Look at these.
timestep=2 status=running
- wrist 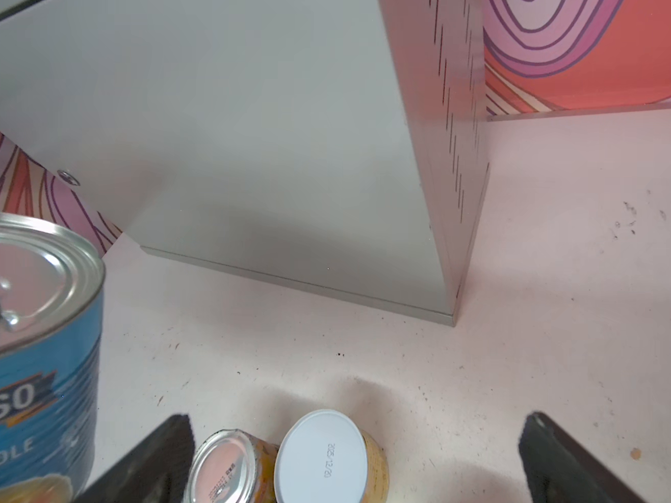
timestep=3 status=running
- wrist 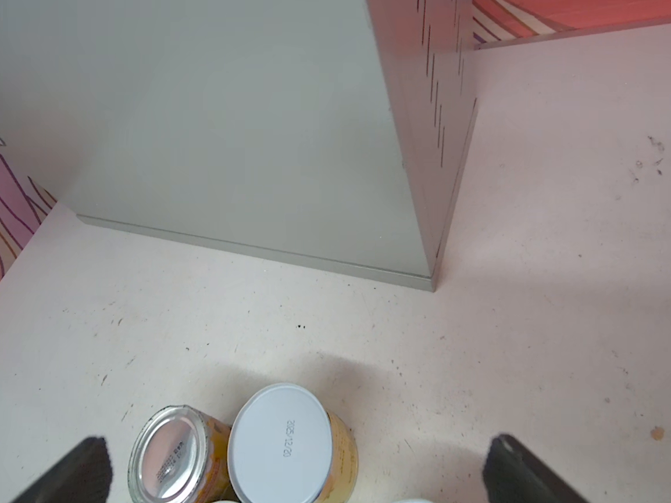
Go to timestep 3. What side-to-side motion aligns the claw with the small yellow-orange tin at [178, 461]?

Should be 7.7 cm left.

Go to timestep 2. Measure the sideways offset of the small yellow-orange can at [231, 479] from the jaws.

Should be 9.1 cm left.

